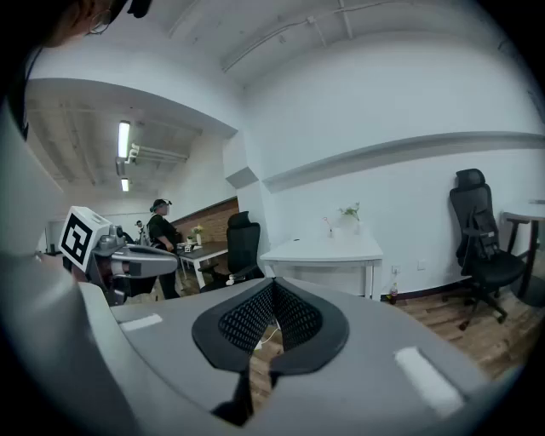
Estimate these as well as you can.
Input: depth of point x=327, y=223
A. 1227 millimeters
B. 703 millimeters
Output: A
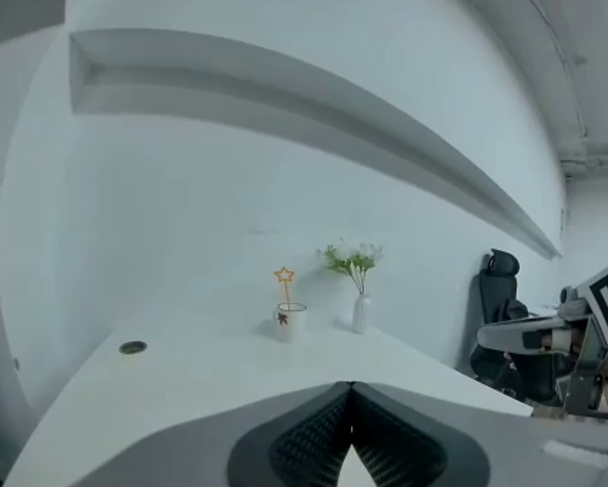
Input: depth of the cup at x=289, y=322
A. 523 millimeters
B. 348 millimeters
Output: A
